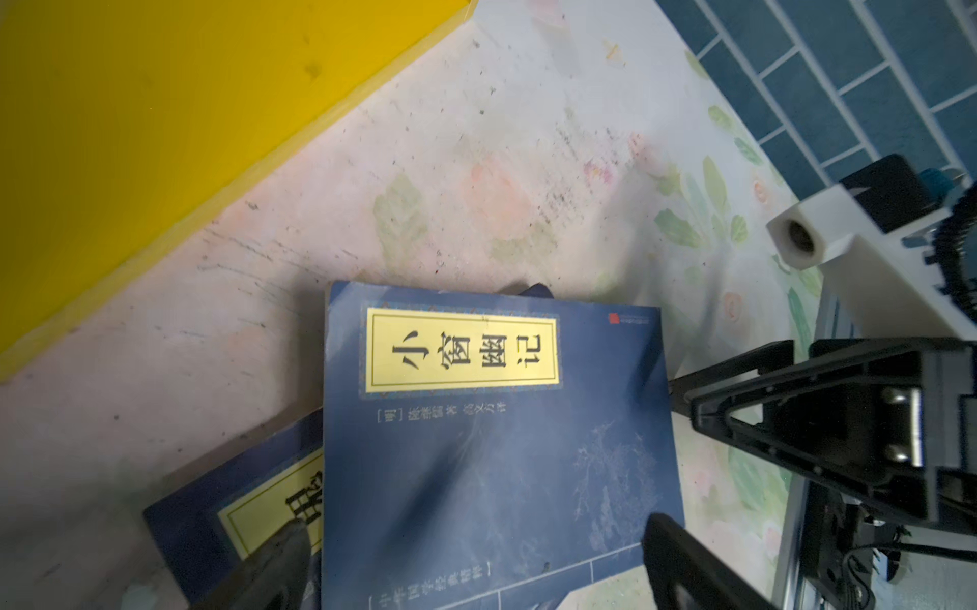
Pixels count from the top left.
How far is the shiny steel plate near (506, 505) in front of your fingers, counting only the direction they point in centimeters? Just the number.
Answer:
Not in this picture
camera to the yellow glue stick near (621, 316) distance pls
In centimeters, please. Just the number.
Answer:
Can't see any yellow glue stick
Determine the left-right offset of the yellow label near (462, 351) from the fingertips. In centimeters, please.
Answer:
left 0.4
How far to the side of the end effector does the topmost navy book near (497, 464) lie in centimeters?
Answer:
right 1.1
